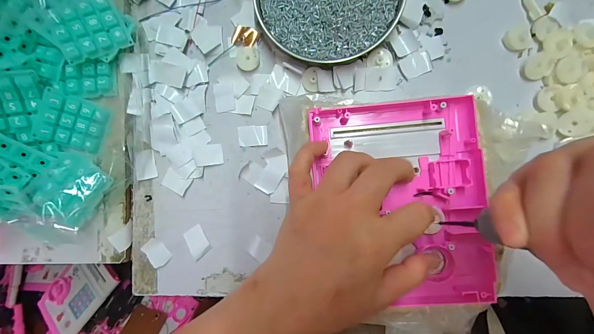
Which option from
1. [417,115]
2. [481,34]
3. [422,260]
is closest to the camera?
[422,260]

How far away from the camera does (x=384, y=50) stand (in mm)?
264

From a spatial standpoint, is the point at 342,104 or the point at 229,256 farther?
the point at 229,256

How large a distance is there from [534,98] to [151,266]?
1.310ft

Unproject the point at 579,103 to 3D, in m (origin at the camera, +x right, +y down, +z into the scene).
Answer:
(0.250, -0.056, 0.252)

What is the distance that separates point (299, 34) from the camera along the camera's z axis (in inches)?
10.46

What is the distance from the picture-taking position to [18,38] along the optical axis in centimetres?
24.7

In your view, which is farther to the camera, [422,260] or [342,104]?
[342,104]

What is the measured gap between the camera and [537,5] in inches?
10.35

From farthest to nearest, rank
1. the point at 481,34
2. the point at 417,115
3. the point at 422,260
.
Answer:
the point at 481,34, the point at 417,115, the point at 422,260

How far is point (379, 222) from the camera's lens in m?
0.17

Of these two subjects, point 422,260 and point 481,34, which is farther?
point 481,34

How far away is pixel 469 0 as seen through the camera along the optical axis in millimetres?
269

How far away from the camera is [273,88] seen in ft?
0.89

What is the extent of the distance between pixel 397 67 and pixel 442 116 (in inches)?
2.66

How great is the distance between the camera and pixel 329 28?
0.865 feet

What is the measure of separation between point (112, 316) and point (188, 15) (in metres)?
0.61

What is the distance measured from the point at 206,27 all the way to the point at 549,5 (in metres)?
0.32

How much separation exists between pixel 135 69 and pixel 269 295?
0.25 m

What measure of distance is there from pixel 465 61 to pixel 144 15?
32.7 cm

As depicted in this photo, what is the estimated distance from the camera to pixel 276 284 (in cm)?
18.4

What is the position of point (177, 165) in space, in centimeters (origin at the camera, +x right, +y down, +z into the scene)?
(-12.1, -0.1, 27.8)

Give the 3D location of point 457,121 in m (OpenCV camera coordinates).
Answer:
(0.132, -0.038, 0.231)
